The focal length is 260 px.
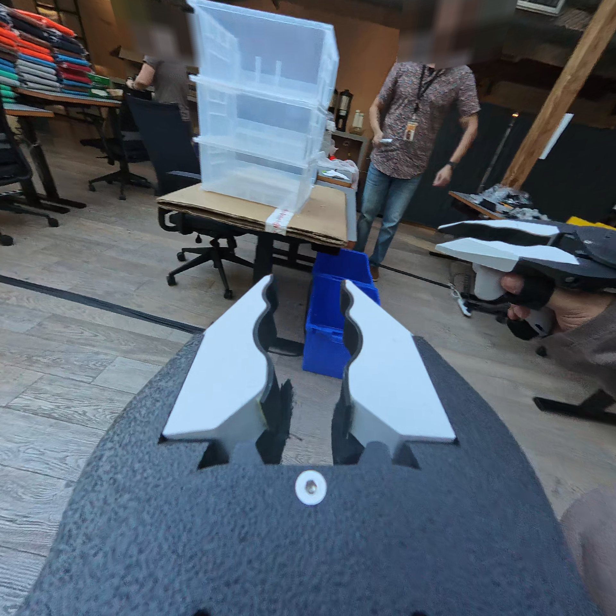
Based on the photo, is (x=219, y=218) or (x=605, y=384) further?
(x=219, y=218)

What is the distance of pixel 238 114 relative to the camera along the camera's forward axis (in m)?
0.884

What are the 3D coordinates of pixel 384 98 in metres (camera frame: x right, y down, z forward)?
(0.553, -1.518, 1.876)

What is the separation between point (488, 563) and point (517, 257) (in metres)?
0.238

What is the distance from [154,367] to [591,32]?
477.0cm

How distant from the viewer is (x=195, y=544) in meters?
0.043

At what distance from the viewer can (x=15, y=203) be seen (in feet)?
7.507

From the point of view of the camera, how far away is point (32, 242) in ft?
6.103

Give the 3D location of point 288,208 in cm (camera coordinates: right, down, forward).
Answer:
(-7.7, -39.5, 102.8)

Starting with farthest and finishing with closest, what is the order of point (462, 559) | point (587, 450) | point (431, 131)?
point (431, 131) → point (587, 450) → point (462, 559)

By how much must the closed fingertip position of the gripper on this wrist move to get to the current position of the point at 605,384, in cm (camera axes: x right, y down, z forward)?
(30.1, 9.2, 10.9)

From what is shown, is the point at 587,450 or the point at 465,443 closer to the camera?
the point at 465,443

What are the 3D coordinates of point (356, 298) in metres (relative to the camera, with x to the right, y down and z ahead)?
(0.021, -0.004, 0.115)

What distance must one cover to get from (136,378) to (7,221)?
205.6 centimetres

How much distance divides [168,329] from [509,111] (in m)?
4.995

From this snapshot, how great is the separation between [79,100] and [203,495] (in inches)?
131.36

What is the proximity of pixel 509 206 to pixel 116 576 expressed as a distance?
11.552 ft

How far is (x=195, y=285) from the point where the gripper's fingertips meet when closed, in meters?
1.856

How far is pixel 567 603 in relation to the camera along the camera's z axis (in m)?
0.040

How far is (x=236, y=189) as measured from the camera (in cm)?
102.0

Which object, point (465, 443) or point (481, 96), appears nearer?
point (465, 443)

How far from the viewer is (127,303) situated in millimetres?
1538

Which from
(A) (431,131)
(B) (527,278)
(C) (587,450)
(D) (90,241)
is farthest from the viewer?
(D) (90,241)

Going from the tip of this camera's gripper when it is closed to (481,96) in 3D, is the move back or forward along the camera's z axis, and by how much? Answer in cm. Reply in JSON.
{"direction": "forward", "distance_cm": 370.5}

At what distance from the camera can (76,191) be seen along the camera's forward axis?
278.4 centimetres

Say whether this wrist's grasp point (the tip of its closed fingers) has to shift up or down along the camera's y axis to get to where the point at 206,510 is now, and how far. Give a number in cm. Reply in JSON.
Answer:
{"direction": "down", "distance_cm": 5.2}

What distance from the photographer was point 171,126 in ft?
4.947
